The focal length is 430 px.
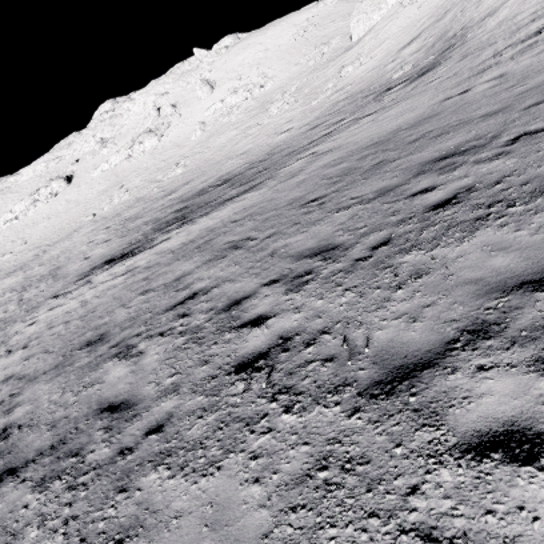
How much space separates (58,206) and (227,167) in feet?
109

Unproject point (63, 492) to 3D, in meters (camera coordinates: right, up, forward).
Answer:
(-2.39, -2.46, 5.31)

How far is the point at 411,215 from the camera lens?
7.31 metres

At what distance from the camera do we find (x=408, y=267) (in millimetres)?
5800

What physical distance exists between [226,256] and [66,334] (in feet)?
18.4

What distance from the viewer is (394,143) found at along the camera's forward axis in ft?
43.2

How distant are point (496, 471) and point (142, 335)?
23.4 feet

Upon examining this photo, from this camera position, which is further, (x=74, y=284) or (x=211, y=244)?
(x=74, y=284)

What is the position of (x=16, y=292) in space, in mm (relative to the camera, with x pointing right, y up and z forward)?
(-19831, -1363, 33699)

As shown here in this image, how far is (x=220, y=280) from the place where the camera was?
935 centimetres

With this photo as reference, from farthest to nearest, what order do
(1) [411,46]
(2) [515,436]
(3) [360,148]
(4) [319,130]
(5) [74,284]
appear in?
(1) [411,46] → (4) [319,130] → (5) [74,284] → (3) [360,148] → (2) [515,436]

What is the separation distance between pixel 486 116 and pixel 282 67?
46.6 meters

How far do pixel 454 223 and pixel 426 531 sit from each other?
14.6ft

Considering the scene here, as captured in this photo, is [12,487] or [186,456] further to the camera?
[12,487]

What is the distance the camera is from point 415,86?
21671mm

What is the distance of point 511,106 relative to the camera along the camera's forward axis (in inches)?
404

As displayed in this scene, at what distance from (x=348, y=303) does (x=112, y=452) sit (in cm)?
344

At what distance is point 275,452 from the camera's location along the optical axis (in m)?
4.11

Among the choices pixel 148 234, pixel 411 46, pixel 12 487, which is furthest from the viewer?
pixel 411 46

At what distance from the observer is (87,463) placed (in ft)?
18.4

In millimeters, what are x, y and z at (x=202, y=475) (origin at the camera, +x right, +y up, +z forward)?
(-661, -1869, 4350)

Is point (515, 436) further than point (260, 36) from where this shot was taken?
No

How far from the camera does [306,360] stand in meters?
5.15
